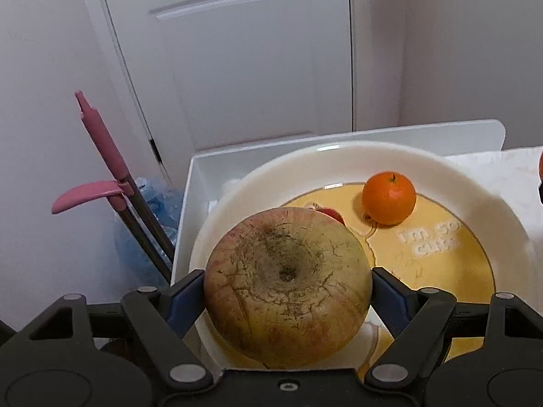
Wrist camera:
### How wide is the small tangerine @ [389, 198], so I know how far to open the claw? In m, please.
0.038 metres or so.

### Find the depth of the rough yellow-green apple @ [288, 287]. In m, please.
It's about 0.121 metres away.

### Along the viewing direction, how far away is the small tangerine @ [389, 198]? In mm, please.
Looks like 212 millimetres.

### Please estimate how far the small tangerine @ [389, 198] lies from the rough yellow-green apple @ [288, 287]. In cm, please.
11.5 centimetres or so.

